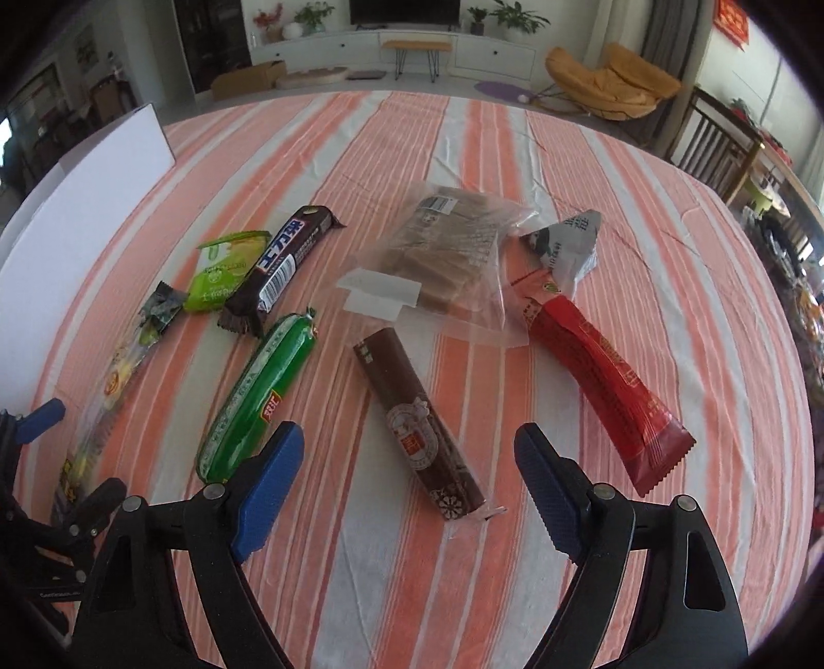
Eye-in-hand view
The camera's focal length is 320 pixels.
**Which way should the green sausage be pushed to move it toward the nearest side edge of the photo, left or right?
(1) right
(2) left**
(2) left

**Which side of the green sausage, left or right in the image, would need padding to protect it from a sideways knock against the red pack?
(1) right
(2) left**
(1) right

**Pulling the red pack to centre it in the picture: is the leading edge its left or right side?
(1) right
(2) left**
(2) left

